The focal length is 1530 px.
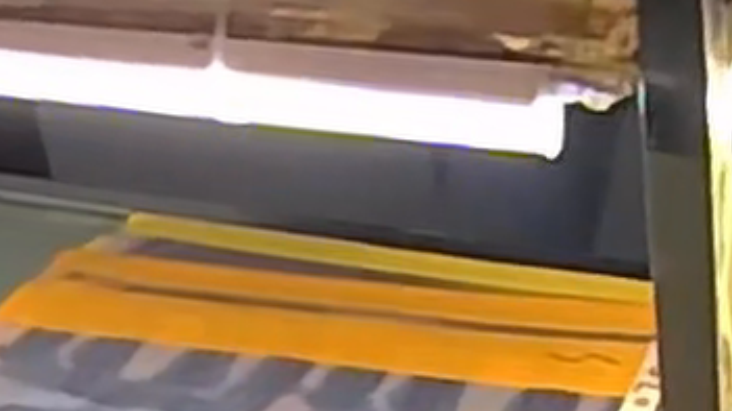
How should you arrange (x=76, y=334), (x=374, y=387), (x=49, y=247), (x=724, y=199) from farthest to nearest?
(x=49, y=247), (x=76, y=334), (x=374, y=387), (x=724, y=199)

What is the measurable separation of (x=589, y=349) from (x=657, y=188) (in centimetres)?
31.2

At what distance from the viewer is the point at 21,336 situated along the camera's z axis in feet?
3.461

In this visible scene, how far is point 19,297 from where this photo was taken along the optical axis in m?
1.098

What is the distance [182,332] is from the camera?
1.031 metres

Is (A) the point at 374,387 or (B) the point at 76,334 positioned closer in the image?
(A) the point at 374,387

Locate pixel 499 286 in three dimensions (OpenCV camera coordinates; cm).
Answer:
(9.0, 5.5, 102.8)

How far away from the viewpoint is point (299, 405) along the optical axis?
3.066 feet

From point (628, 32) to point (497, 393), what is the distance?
0.357 metres

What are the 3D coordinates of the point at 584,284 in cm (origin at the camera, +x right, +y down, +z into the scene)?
(14.7, 5.3, 101.8)

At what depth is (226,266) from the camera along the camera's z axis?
112.3cm

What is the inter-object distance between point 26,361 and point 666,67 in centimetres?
56.0

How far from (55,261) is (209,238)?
11.3 cm

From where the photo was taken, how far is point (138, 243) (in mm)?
1154

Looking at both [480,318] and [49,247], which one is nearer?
[480,318]

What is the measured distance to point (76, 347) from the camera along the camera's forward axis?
1.035 m

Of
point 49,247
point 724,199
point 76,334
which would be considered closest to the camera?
point 724,199

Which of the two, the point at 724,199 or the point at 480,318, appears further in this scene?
the point at 480,318

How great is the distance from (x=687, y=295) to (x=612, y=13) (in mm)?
130

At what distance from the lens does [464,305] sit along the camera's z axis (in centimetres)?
101.6

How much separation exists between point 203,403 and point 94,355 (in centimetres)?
10.4

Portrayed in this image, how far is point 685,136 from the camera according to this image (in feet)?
2.047

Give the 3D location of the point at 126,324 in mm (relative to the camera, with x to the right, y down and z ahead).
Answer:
(-162, 81, 1050)
